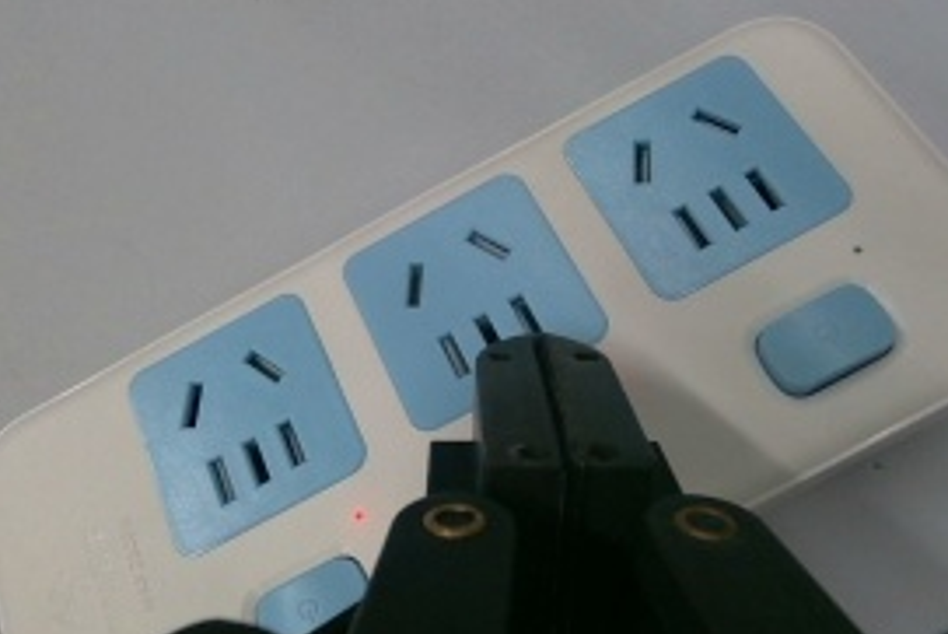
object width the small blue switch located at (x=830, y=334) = 1.1 centimeters
